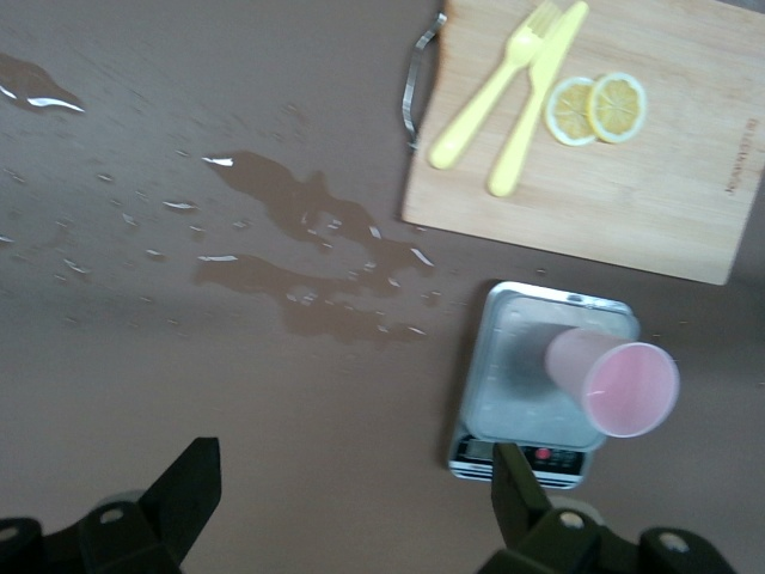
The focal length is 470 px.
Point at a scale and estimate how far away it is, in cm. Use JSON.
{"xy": [514, 403], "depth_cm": 43.4}
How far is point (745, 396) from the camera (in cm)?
50.8
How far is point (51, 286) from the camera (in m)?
0.403
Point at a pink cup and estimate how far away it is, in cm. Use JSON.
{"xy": [623, 382], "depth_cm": 35.4}
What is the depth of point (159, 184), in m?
0.397
